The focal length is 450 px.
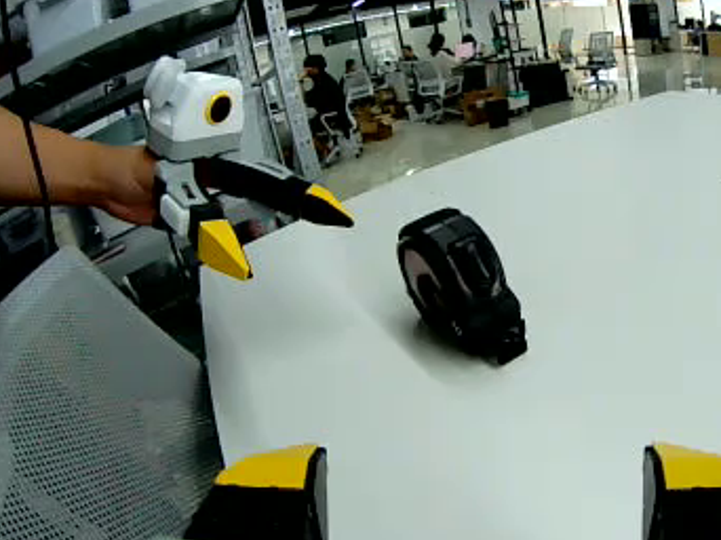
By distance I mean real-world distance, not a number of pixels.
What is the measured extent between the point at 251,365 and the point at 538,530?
26.0 centimetres

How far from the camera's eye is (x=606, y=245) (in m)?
0.346

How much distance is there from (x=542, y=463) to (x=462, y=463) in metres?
0.041

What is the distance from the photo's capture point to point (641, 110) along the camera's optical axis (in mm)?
755

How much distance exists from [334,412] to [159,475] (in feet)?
0.411

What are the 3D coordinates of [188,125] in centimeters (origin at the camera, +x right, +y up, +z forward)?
(-14.0, 10.6, 31.8)

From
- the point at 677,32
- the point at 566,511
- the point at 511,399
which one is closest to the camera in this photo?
the point at 566,511

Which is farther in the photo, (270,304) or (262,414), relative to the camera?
(270,304)

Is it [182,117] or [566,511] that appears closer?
[566,511]

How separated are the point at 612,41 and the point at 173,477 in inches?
229.93

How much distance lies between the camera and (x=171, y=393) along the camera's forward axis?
0.324 metres

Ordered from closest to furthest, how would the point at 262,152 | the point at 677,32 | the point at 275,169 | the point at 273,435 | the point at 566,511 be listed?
the point at 566,511 < the point at 273,435 < the point at 275,169 < the point at 262,152 < the point at 677,32

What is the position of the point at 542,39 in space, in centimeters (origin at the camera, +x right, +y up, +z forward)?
(212.2, 289.7, 466.7)

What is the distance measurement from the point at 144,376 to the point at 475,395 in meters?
0.239

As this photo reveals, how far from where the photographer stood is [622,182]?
1.502 feet

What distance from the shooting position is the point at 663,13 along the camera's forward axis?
397.4 cm

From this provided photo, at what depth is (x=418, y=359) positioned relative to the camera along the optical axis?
30.2cm

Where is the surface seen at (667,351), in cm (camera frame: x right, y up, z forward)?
(17.9, -5.3, 21.8)

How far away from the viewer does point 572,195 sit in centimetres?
46.5

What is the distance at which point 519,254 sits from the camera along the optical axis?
385 millimetres

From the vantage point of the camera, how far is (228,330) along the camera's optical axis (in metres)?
0.433

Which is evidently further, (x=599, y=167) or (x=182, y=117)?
(x=599, y=167)

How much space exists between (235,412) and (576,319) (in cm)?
25.4
